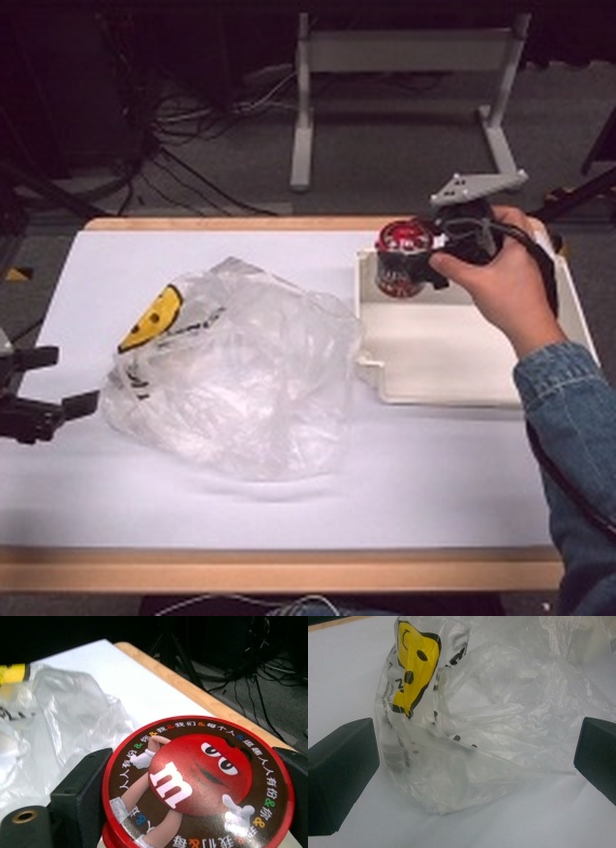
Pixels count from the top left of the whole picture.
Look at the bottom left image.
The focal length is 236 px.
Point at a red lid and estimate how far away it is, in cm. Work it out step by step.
Location: (196, 792)
Edge pixels: (103, 795), (293, 795)
Span in pixels = 293 − 103 = 190 px
True span ≈ 6.1 cm
Distance from the camera = focal length × true span ÷ span in pixels = 236 × 6.1 ÷ 190 = 7.6 cm
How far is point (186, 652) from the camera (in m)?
1.49
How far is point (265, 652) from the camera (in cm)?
170.4
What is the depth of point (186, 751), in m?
0.09
